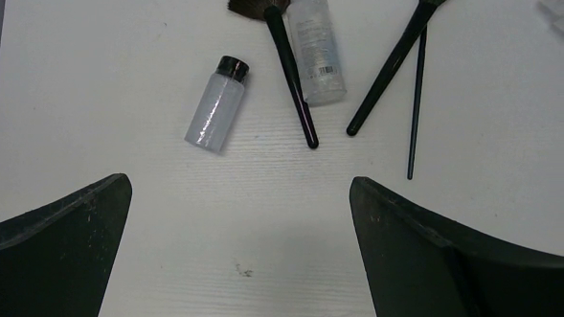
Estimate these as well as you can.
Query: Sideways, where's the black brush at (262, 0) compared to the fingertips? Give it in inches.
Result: right by 0.5 in
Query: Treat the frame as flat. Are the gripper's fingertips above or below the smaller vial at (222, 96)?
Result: below
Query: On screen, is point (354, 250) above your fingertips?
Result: nope
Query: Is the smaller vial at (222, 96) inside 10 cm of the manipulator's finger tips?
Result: nope
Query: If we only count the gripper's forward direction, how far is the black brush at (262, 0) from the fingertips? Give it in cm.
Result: 27.1 cm
